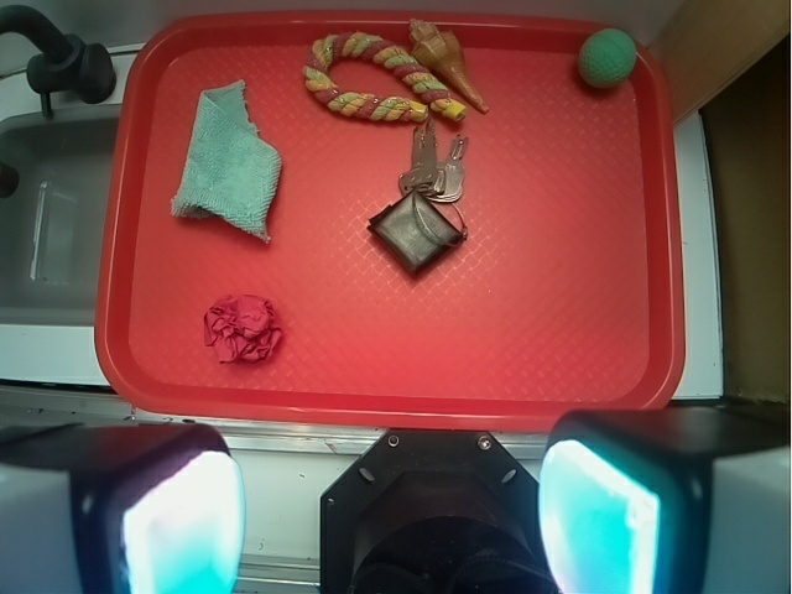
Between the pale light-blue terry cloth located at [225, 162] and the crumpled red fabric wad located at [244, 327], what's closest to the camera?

the crumpled red fabric wad

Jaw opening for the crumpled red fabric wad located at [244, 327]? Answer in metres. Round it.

0.05 m

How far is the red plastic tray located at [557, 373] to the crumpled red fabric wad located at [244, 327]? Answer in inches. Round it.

9 in

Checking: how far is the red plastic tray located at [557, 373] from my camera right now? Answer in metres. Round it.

0.29 m

